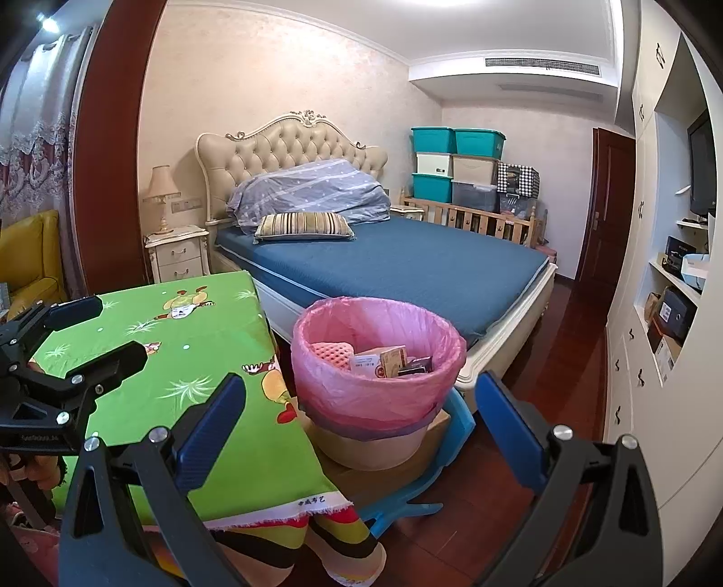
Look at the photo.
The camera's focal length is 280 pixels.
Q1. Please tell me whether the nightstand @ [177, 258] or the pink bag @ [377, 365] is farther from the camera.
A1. nightstand

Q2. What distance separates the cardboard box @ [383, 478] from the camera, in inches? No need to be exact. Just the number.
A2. 18

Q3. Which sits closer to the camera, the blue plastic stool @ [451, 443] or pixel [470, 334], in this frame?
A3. blue plastic stool @ [451, 443]

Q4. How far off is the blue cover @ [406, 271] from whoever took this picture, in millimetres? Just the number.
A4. 1127

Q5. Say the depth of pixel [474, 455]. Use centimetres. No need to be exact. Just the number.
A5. 90

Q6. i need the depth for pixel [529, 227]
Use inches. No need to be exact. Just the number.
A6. 99

